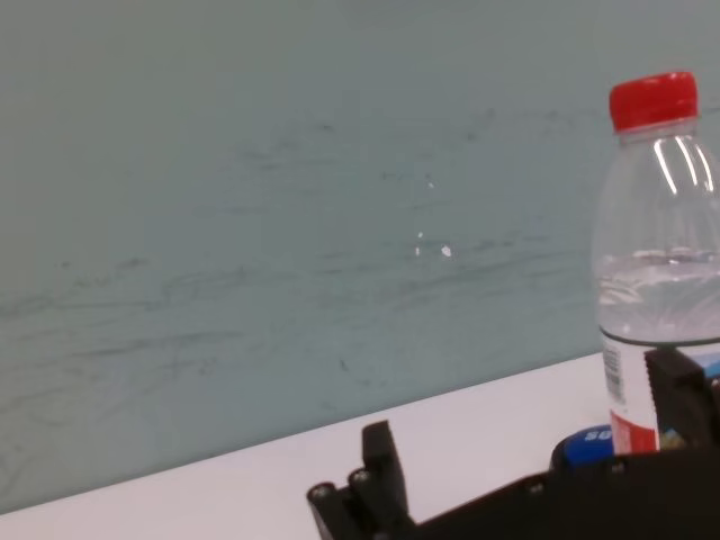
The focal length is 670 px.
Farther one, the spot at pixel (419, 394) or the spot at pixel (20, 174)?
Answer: The spot at pixel (419, 394).
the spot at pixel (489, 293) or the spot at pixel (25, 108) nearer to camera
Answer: The spot at pixel (25, 108), I think.
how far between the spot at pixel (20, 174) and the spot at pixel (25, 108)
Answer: Just about 0.05 m.
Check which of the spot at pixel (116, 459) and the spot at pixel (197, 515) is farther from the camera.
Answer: It's the spot at pixel (116, 459).
